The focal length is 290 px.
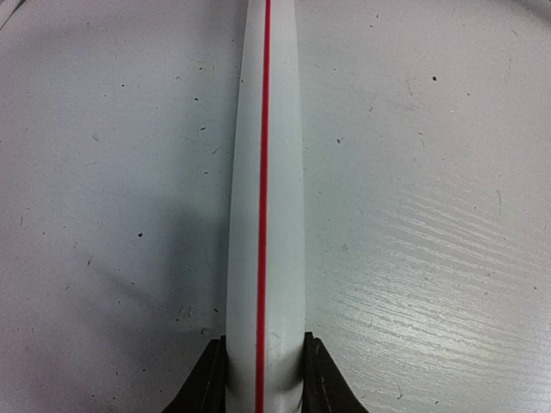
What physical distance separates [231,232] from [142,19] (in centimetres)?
17.3

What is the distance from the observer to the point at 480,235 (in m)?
0.099

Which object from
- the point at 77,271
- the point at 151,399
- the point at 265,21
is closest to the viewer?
the point at 151,399

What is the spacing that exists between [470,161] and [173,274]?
0.137 meters

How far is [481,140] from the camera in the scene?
0.368ft

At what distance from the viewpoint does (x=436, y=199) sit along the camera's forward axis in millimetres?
107

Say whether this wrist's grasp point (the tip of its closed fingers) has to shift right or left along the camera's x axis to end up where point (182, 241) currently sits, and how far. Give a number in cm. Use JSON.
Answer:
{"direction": "left", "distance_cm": 3.4}

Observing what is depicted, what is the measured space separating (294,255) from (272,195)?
22 mm

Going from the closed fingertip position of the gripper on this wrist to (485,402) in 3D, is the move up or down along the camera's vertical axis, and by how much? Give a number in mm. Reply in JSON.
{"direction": "down", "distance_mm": 30}

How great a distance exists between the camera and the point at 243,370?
82 mm

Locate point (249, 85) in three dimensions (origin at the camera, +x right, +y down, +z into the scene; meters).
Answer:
(-0.008, -0.051, 0.123)

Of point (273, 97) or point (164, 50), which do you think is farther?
point (164, 50)

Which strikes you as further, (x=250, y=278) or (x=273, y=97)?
(x=273, y=97)

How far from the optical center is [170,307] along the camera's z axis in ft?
0.343

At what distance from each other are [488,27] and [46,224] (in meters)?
0.300

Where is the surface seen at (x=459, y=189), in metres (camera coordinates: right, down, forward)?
(0.081, -0.005, 0.106)

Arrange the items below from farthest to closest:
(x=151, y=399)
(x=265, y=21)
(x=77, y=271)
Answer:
(x=265, y=21) > (x=77, y=271) > (x=151, y=399)

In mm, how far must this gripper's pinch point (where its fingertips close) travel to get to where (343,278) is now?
37

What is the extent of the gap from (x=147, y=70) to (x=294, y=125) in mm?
96

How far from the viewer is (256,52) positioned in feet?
0.419

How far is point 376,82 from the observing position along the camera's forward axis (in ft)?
0.419

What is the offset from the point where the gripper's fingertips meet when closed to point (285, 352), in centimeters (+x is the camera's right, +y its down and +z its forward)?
(0.5, -0.4, -1.0)

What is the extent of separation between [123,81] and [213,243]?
11.3cm

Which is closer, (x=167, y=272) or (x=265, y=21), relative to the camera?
(x=167, y=272)

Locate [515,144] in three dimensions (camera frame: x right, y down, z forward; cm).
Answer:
(12.4, -2.9, 10.9)

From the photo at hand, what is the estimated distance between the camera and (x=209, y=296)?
10.5cm

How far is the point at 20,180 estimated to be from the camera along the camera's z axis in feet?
0.448
